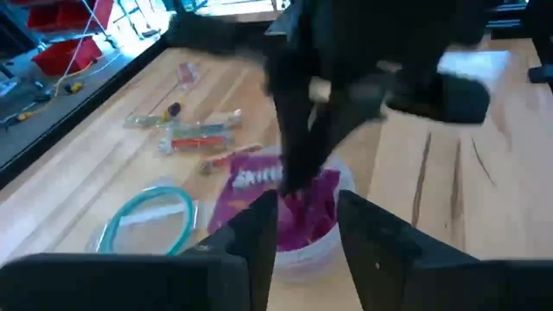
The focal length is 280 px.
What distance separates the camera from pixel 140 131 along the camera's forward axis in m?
0.468

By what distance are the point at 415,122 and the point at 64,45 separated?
116.70 inches

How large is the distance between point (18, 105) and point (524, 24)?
2.928 meters

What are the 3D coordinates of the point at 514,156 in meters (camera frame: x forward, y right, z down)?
(0.297, 0.253, -0.001)

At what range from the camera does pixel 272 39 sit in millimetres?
149

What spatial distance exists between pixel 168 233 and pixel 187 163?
0.357 ft

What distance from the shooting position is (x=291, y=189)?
20.5cm

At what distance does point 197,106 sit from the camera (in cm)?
48.9

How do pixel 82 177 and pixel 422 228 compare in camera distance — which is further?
pixel 82 177

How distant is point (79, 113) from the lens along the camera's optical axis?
1.696ft

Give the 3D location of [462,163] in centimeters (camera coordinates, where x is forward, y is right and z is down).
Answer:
(30.6, 20.3, 0.7)

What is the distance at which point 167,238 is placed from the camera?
0.314 meters

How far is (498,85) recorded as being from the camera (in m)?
0.377

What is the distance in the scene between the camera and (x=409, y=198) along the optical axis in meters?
0.290

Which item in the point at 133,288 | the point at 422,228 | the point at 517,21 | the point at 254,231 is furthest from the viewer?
the point at 517,21

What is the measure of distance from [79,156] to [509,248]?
56.8 cm

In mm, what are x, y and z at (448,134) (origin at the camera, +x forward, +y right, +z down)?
(337, 206, -28)

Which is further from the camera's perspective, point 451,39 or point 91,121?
point 91,121

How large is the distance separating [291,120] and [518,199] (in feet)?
0.821

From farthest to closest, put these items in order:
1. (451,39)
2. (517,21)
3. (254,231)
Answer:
(517,21), (451,39), (254,231)

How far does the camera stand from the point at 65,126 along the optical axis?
0.493 metres

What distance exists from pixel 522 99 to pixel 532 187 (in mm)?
143

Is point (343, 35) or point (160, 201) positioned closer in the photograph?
point (343, 35)
